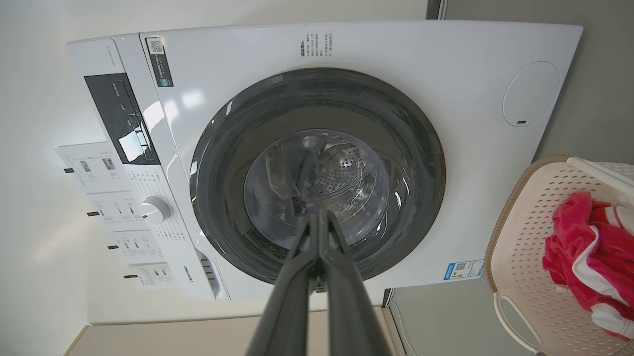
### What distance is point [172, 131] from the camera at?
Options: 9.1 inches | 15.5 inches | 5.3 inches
15.5 inches

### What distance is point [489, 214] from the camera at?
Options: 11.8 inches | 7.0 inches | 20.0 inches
20.0 inches

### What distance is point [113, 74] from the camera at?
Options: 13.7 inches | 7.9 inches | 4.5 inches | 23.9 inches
13.7 inches

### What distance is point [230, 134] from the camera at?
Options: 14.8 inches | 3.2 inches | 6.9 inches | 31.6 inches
14.8 inches

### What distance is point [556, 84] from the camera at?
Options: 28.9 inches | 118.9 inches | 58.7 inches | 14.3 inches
14.3 inches

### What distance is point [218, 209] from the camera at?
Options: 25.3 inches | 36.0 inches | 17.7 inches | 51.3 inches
17.7 inches

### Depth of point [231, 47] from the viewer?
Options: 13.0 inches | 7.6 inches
13.0 inches

